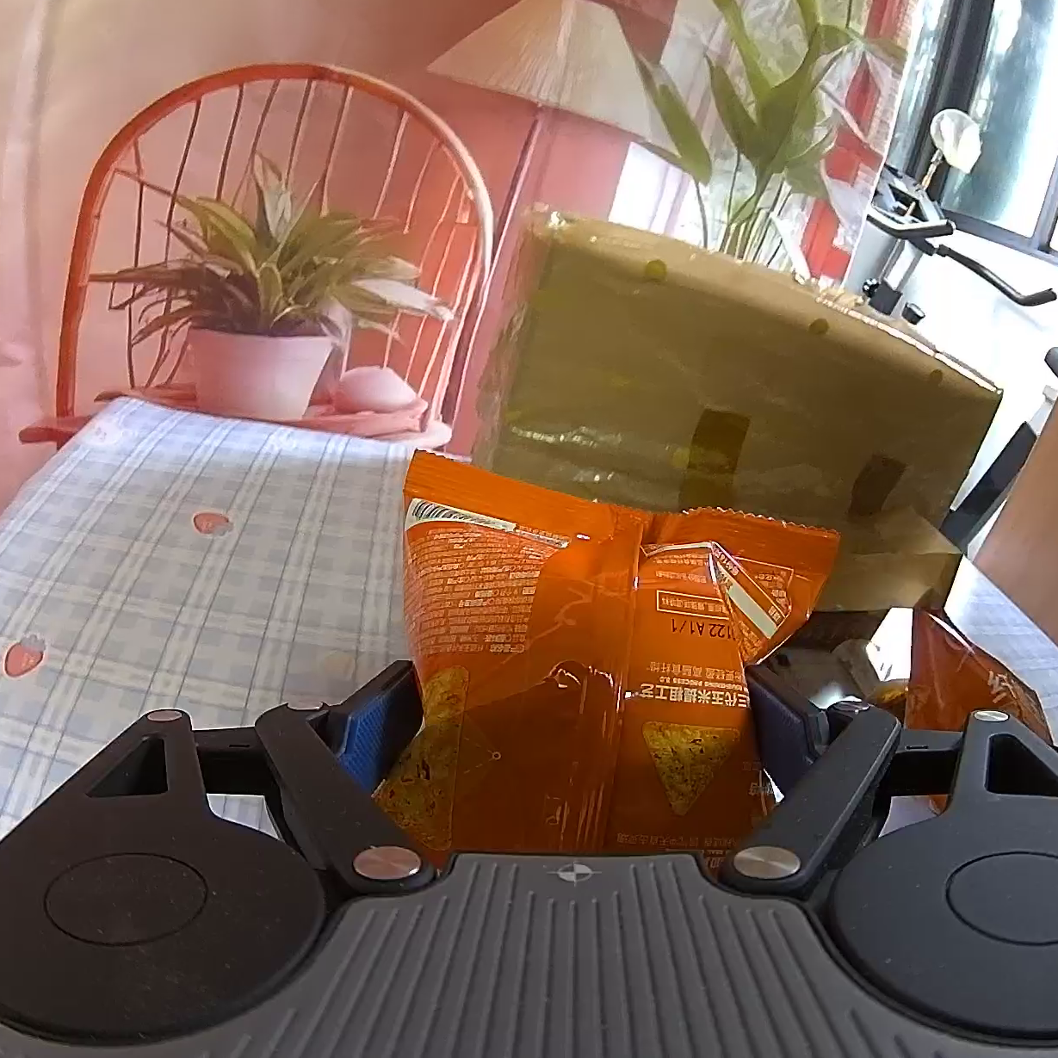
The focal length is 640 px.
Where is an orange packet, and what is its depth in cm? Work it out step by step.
Position in the image: (518, 574)
Edges: (412, 654), (621, 684)
Apparent span = √((621 − 412)² + (684 − 654)²) = 211 px
Real span ≈ 4.3 cm
Distance = focal length × real span / apparent span = 640 × 4.3 / 211 = 13.0 cm
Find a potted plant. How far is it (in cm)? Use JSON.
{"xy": [269, 290], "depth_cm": 49.8}
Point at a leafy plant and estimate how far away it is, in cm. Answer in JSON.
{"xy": [782, 123], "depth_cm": 61.1}
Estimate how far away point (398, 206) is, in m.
0.510
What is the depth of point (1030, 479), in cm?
63.0
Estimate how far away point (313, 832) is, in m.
0.063
